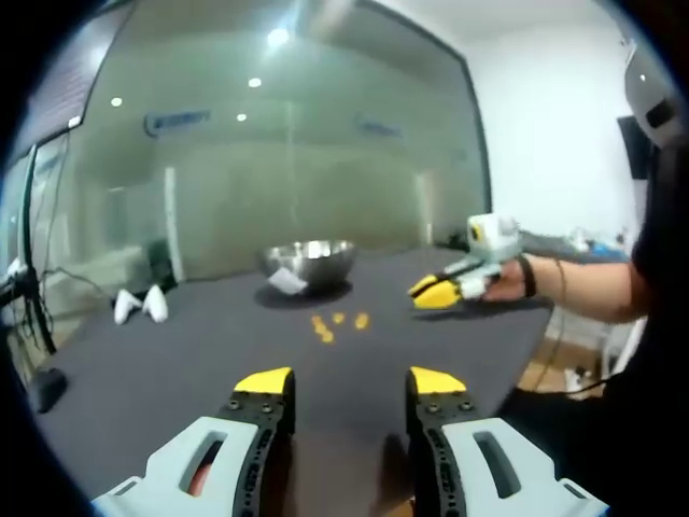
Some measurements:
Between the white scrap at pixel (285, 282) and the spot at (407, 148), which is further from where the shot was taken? It would be the spot at (407, 148).
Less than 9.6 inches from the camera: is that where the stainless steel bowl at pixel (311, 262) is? no
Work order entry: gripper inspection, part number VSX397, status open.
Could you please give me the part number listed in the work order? VSX397
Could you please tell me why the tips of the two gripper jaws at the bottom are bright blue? The tips of those jaws are actually yellow, not blue.
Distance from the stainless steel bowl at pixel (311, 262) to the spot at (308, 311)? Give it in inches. Just about 3.2 inches.
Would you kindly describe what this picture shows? A dark tabletop holds a shiny metal bowl and a few small yellow-orange pieces, with gripper jaws in the foreground, a person holding another gripper on the right, and a large glass panel behind.
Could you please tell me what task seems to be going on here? Someone with a hand-held gripper appears to be working with the small items on the table, perhaps to gather them up.
